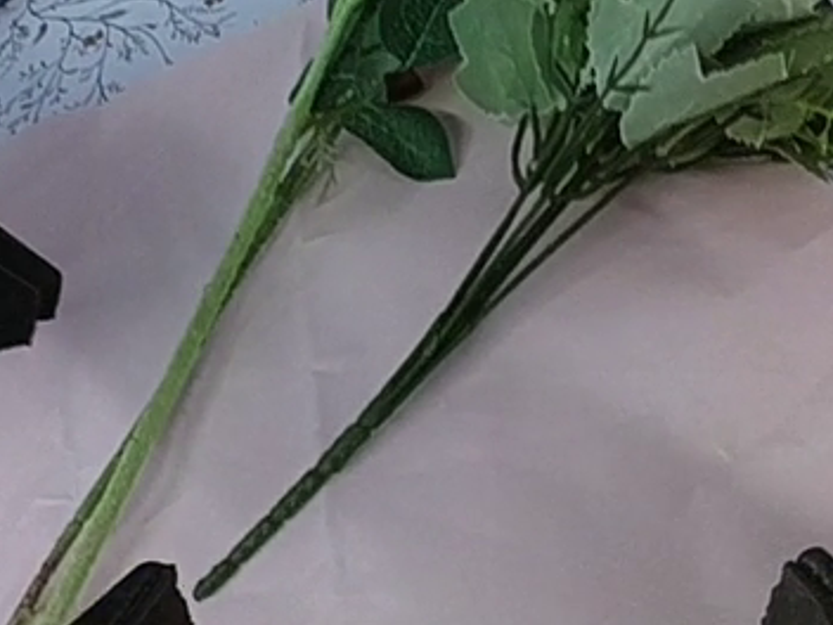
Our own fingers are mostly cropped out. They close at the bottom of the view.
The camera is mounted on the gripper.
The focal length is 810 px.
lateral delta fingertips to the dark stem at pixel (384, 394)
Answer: Left 2.5 centimeters
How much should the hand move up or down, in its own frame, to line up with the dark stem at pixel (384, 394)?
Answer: Down 5.7 centimeters
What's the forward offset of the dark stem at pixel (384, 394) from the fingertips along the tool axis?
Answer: Around 11.4 centimeters
